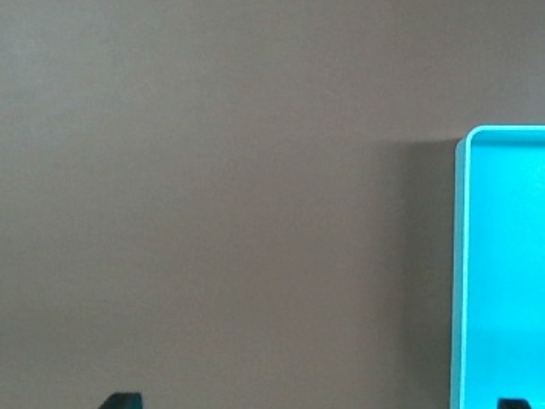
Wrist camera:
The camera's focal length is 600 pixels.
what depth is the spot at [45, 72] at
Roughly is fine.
Approx. 60 centimetres
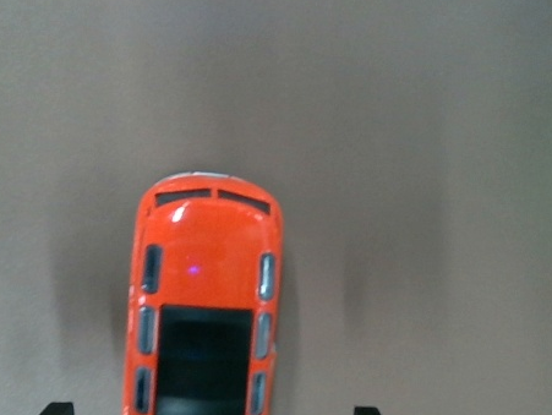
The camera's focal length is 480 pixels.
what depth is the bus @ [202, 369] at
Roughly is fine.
Approx. 15 centimetres
